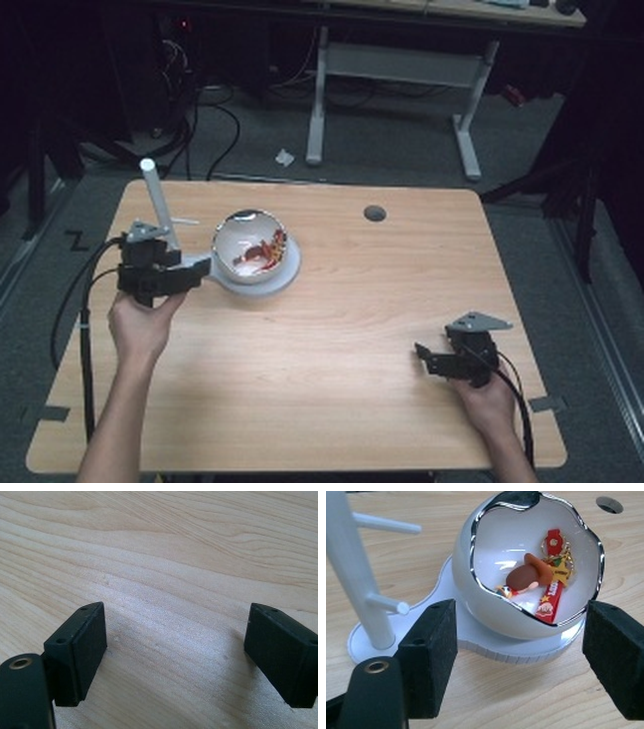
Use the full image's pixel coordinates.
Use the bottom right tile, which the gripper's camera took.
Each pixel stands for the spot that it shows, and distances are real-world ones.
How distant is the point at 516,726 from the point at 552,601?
0.396 ft

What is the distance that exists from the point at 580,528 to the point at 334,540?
20.3 centimetres

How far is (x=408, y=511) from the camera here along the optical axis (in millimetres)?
359

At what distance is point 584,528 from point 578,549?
0.070ft

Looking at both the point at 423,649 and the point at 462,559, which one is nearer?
the point at 423,649

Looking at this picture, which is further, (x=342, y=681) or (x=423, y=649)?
(x=342, y=681)

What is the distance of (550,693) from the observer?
0.24 meters

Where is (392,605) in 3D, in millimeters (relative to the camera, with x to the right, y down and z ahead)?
(-52, -3, 149)

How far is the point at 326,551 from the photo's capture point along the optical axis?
0.469 ft

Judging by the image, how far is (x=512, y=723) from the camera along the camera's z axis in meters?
0.22

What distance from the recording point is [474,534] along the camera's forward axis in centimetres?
19.2

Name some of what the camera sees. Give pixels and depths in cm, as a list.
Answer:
- white bowl [500,605]: 18.7 cm

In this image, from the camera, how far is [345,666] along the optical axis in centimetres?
23.4

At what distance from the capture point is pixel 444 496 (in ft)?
1.28

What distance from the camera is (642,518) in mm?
427

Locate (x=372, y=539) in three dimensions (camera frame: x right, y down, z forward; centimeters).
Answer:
(-13.8, -8.7, 32.2)

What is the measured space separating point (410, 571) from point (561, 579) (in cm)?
16.9

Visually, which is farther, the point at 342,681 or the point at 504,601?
the point at 342,681
